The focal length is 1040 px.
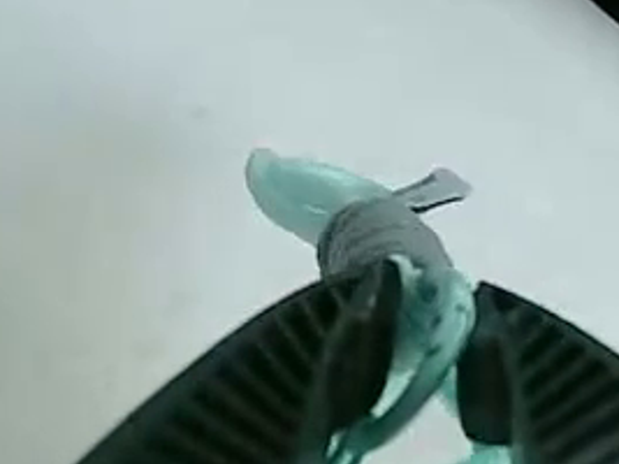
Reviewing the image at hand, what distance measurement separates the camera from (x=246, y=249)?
31.1 centimetres

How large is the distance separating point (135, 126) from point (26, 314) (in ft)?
0.197

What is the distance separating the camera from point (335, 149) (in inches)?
12.70

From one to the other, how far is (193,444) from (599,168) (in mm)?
261

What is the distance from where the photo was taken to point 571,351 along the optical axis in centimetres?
11.3

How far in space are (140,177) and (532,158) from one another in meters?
0.121

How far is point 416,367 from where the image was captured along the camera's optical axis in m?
0.133

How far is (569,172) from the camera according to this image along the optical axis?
0.334 m

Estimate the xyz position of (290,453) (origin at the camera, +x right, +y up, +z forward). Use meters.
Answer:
(-0.001, -0.020, 0.099)

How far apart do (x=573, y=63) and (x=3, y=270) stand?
18.9cm

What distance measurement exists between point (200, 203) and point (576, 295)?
4.64 inches

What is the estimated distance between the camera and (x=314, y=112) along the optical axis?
326 mm

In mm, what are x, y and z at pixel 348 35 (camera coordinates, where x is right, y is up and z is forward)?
(12, 63, 336)

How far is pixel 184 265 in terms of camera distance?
0.308m

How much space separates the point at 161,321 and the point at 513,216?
0.360 feet

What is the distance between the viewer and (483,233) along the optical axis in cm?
32.2

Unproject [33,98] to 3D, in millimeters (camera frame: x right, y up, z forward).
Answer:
(-78, 39, 315)

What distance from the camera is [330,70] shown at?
0.331 metres
